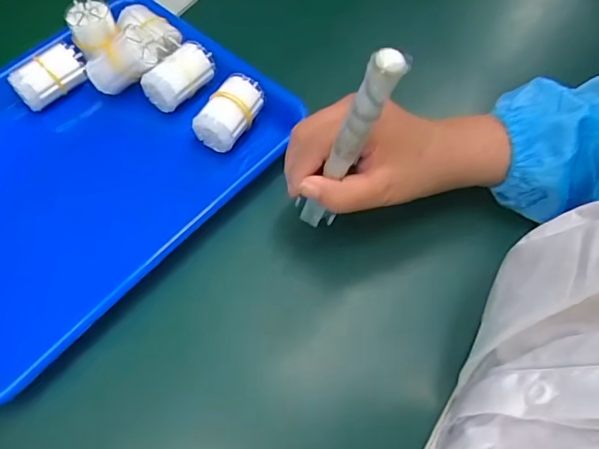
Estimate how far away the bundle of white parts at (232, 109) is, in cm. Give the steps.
Opposite edges: (254, 80), (204, 146)
Physical size parallel to the image plane ≈ 6.9 cm
Size in pixels = √((254 - 204)² + (146 - 80)²) = 83 px
Focal length ≈ 530 px
Distance from the camera = focal length · physical size / size in pixels = 530 · 6.9 / 83 = 44.1 cm
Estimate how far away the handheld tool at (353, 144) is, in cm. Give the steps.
Opposite edges: (396, 49), (308, 225)
Physical size parallel to the image plane ≈ 12.0 cm
Size in pixels = √((396 - 308)² + (225 - 49)²) = 197 px
Distance from the camera = focal length · physical size / size in pixels = 530 · 12.0 / 197 = 32.3 cm
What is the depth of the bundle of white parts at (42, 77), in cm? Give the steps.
Opposite edges: (18, 96), (81, 54)
Physical size parallel to the image plane ≈ 6.8 cm
Size in pixels = √((81 - 18)² + (96 - 54)²) = 76 px
Distance from the camera = focal length · physical size / size in pixels = 530 · 6.8 / 76 = 47.4 cm
